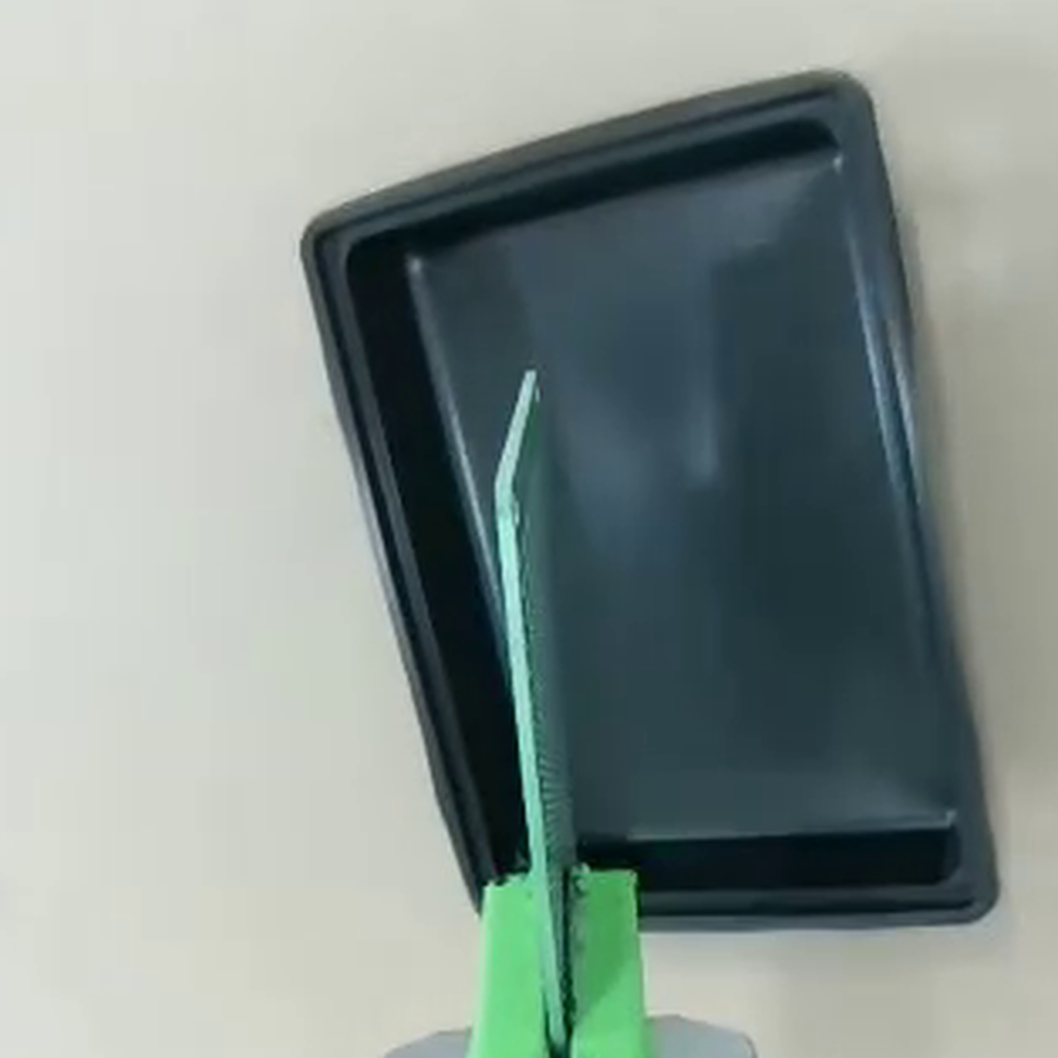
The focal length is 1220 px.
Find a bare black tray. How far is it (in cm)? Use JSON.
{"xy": [726, 520], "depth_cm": 28.9}
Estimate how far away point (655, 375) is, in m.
0.28
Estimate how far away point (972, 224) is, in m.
0.25
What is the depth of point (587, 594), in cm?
30.9
